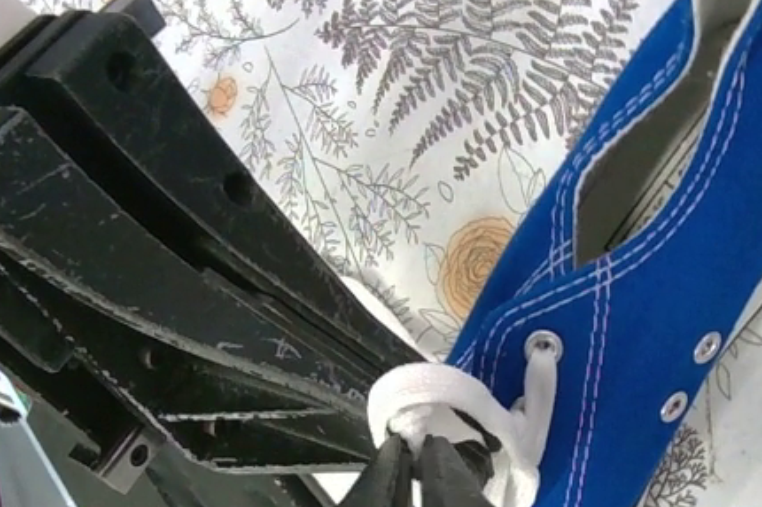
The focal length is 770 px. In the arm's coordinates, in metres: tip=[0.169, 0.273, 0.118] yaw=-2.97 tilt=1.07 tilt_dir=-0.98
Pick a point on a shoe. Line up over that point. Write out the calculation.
Shoe: pixel (707, 181)
Going straight down, the gripper lands at: (546, 440)
Offset right in the image ≈ 0.041 m
Offset up in the image ≈ 0.058 m
Image right, in the arm's axes = (cos(yaw), sin(yaw)) = (cos(-2.97), sin(-2.97)) = (-0.985, -0.171)
Image up, in the arm's axes = (-sin(yaw), cos(yaw)) = (0.171, -0.985)
Move = offset right * image right + offset up * image up = 0.041 * (-0.985, -0.171) + 0.058 * (0.171, -0.985) = (-0.030, -0.064) m
Goal = tip + move = (0.169, 0.273) + (-0.030, -0.064) = (0.139, 0.209) m
Length of the move = sqrt((-0.030)^2 + (-0.064)^2) = 0.071 m
Lined up before the move (within 0.02 m)? 0.071 >= 0.02, so no
